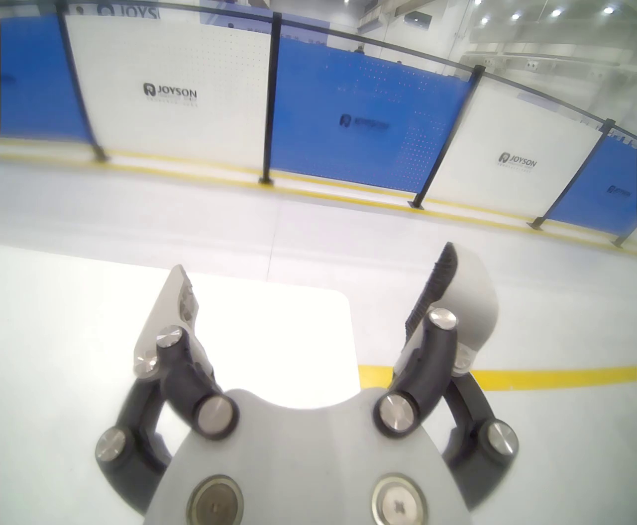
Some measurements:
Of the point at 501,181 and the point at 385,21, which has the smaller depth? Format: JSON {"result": "point at 385,21"}
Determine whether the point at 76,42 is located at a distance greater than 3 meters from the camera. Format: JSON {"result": false}
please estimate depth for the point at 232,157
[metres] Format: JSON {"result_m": 2.03}
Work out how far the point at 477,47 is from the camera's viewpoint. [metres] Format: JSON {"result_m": 1.63}
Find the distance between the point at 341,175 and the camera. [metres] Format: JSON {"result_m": 2.13}
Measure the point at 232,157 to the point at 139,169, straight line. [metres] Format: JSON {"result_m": 0.75}
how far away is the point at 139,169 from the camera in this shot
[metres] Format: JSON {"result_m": 1.91}
